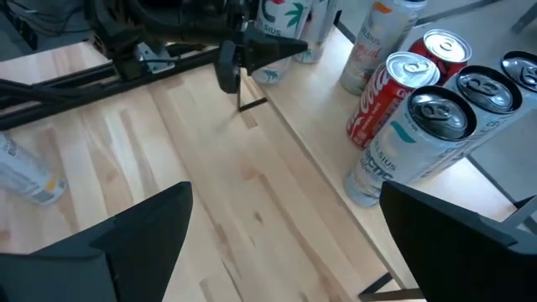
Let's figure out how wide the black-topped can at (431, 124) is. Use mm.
52 millimeters
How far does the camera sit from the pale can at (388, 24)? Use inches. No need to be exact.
12 inches
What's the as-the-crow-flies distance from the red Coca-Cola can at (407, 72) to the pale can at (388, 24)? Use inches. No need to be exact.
3 inches
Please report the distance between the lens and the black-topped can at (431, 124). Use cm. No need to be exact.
21 centimeters
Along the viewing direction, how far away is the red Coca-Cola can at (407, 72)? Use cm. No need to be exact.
28 centimeters
